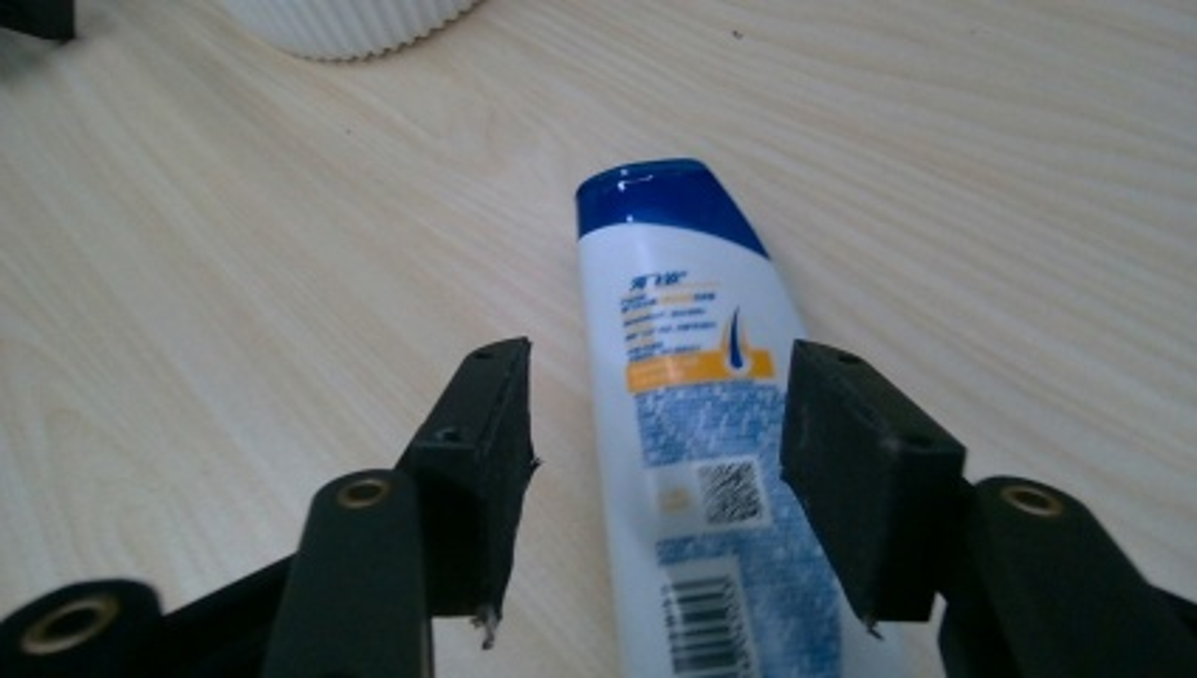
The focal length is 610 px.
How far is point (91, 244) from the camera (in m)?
0.237
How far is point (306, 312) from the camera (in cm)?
20.9
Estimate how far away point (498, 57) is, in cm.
25.5
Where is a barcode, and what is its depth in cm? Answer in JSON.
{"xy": [704, 617], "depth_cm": 11.9}
